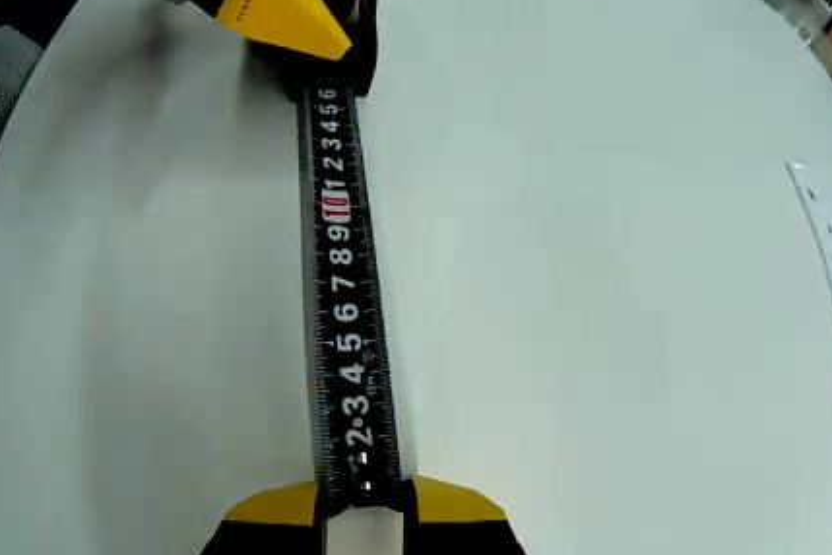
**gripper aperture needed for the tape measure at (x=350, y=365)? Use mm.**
about 22 mm

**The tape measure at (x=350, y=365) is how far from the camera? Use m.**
about 0.119 m

